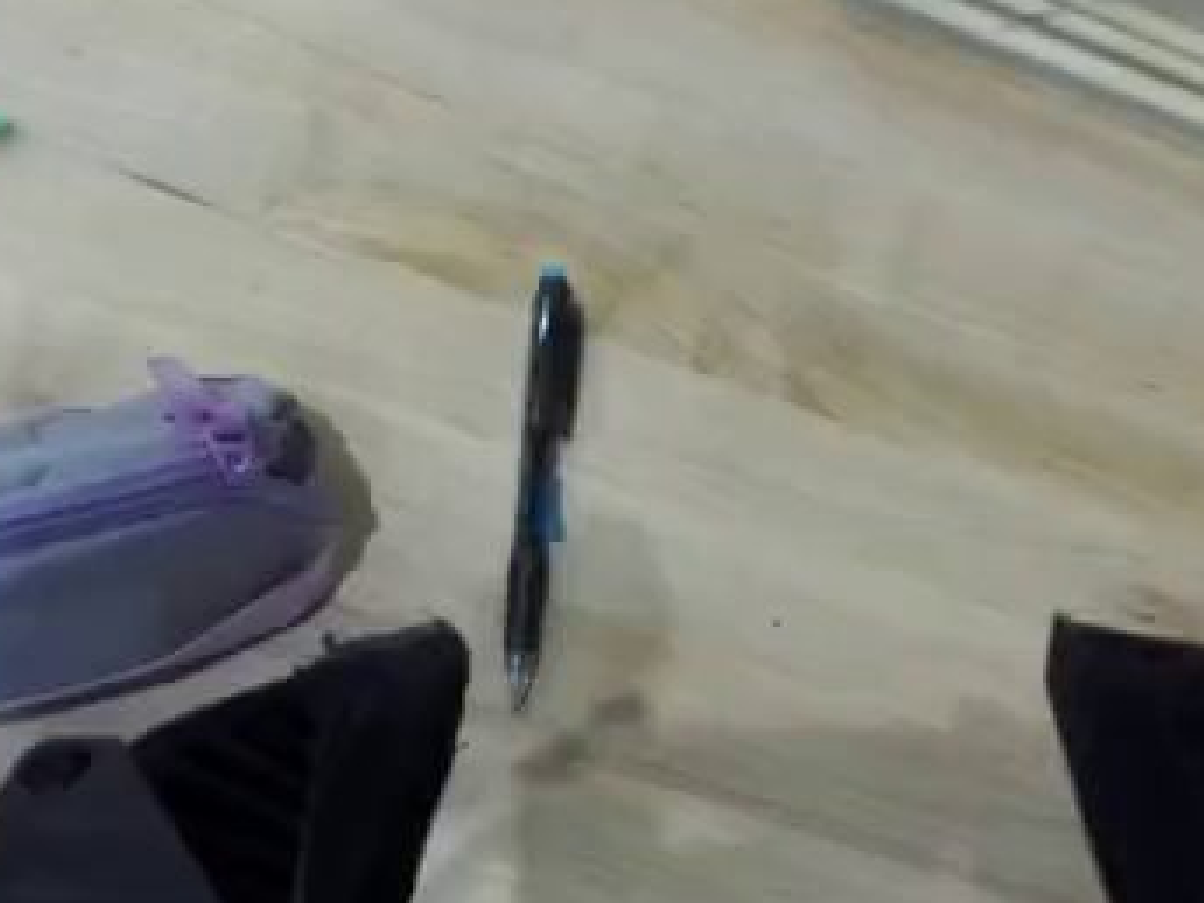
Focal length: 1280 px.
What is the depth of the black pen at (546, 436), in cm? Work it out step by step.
Actual size ≈ 14.7 cm
Endpoints: (520, 708), (563, 269)
Size in pixels = √((563 − 520)² + (708 − 269)²) = 441 px
Distance = focal length × actual size ÷ size in pixels = 1280 × 14.7 ÷ 441 = 42.7 cm
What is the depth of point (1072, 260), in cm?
46.5
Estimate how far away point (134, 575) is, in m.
0.341
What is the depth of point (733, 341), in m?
0.444
